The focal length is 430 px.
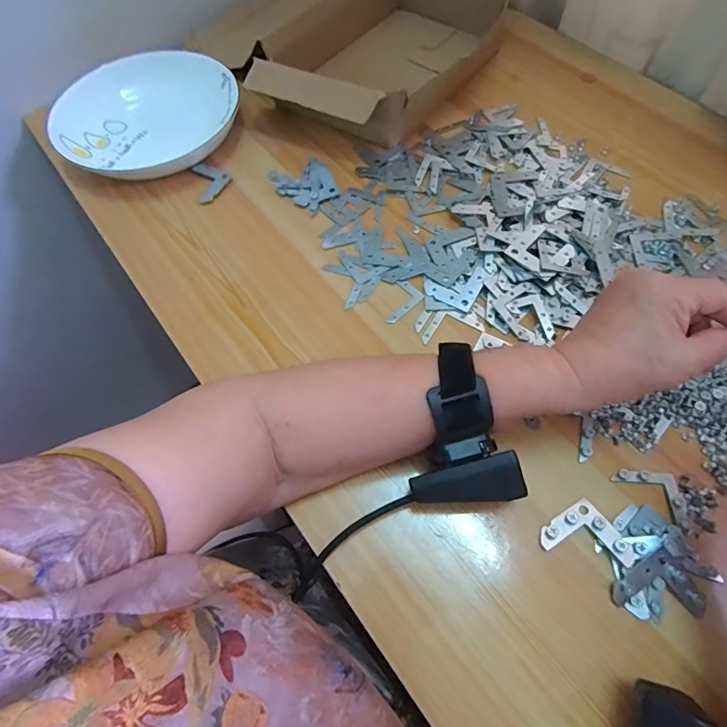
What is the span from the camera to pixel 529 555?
28.5 cm

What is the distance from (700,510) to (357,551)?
23.4 cm

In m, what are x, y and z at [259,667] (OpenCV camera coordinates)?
(-0.041, 0.120, 0.173)

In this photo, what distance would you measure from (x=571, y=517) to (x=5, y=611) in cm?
29.3

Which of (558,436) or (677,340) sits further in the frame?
(558,436)

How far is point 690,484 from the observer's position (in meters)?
0.295

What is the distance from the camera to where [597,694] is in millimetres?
249

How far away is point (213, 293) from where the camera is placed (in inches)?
16.02

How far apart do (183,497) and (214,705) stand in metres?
0.084

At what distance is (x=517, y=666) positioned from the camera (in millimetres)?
256

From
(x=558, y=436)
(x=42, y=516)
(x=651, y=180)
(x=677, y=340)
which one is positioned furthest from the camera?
(x=651, y=180)

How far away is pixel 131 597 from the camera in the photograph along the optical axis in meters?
0.171

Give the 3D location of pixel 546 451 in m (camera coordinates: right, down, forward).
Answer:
(0.134, 0.064, 0.312)

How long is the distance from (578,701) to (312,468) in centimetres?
20.4

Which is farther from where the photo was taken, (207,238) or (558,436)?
(207,238)

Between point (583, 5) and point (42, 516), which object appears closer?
point (42, 516)

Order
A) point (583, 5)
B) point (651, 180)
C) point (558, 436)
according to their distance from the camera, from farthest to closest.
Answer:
point (583, 5) > point (651, 180) > point (558, 436)

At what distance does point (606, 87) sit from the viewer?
510 mm

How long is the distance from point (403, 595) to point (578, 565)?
0.116 meters

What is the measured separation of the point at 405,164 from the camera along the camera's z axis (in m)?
0.458

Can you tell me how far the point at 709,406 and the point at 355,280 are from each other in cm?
29.5

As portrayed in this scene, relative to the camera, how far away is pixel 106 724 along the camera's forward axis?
0.425 feet

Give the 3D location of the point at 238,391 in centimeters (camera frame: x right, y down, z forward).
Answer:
(-7.5, 1.7, 26.2)
